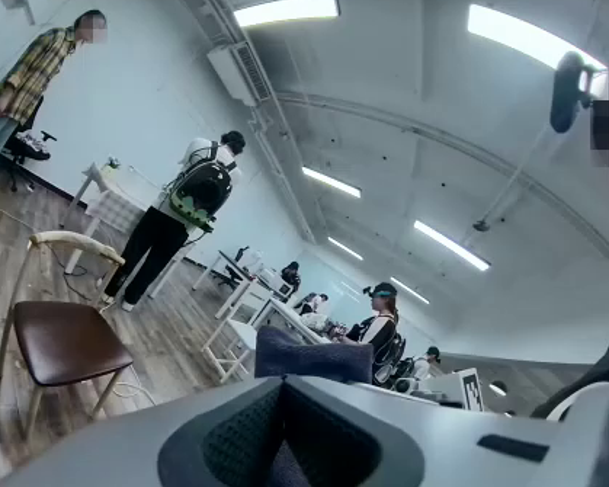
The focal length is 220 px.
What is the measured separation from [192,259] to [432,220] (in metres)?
4.78

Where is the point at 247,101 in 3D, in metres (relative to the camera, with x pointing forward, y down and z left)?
(3.129, -2.260, 0.828)

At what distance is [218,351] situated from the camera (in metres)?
1.88

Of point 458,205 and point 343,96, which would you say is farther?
point 458,205

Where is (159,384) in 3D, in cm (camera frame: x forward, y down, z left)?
(99.6, 85.0, 88.3)

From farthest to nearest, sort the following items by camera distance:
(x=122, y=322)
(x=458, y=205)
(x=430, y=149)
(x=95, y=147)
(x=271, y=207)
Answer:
(x=271, y=207) → (x=458, y=205) → (x=430, y=149) → (x=95, y=147) → (x=122, y=322)

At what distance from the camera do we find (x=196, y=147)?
144.3cm

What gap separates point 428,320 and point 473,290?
1.42 meters

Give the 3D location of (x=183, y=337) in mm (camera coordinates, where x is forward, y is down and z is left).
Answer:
(1699, 850, 1099)

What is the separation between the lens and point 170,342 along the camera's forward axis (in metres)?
1.49

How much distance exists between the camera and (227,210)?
4.28 meters

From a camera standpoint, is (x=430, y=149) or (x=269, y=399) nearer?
(x=269, y=399)

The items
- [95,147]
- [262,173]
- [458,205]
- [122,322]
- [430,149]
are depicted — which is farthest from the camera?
[262,173]

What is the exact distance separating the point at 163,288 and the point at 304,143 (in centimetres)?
384.1

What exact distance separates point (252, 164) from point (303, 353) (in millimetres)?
4592

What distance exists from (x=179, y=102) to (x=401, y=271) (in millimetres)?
6115

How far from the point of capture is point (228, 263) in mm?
3115

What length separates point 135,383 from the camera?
34.00 inches

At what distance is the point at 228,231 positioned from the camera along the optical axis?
14.915 feet

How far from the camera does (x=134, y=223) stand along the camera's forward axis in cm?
143.0

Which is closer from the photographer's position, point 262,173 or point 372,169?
point 372,169

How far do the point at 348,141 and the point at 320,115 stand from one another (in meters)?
0.65

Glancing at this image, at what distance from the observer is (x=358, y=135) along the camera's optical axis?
11.531ft
